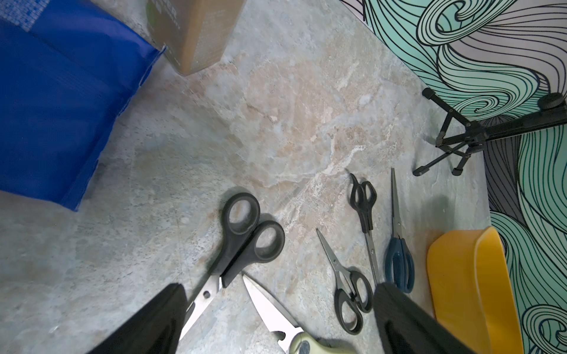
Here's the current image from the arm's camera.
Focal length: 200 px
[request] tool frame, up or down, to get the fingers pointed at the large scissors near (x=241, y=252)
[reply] down
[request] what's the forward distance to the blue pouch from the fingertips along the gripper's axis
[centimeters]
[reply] 6.4
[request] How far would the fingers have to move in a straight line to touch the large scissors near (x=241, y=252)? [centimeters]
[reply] 7.5
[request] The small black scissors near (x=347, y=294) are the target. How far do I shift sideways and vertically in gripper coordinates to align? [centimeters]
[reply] right: 7.7 / down: 12.3
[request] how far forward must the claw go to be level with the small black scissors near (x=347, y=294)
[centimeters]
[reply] 8.5
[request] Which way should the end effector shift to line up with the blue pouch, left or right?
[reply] left
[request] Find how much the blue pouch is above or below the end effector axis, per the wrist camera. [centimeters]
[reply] up: 9.3
